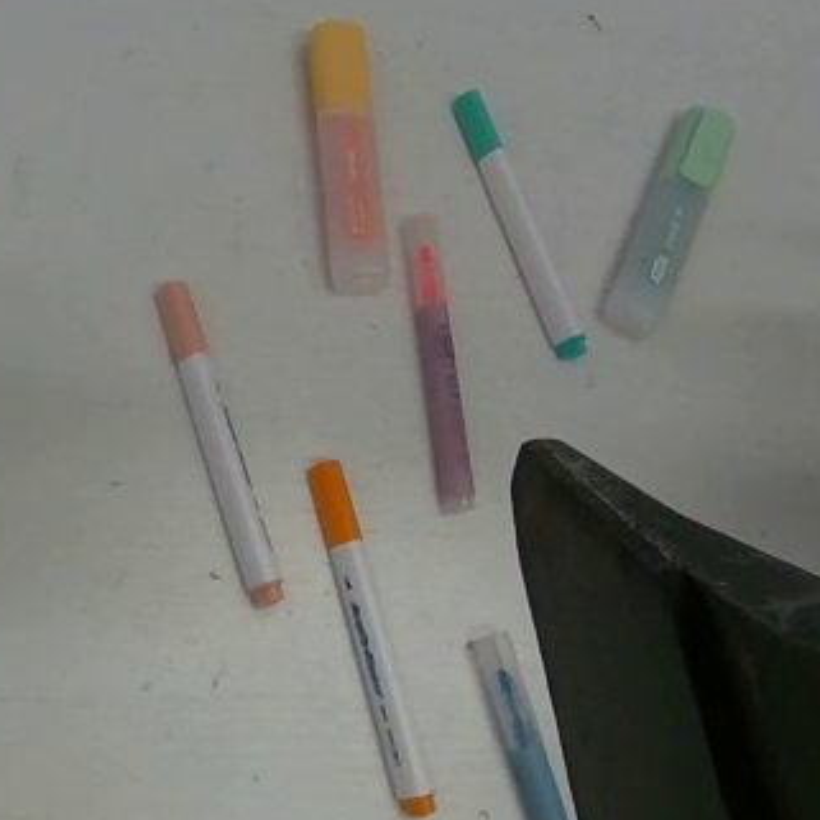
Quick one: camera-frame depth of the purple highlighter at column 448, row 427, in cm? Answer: 37.9
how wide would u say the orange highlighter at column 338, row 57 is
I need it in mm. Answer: 25
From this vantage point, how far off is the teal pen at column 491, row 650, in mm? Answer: 357
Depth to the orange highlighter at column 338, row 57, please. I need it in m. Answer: 0.415
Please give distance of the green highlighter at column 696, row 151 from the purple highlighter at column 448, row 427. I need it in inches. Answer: 6.8
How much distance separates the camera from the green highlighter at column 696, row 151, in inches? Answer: 17.0
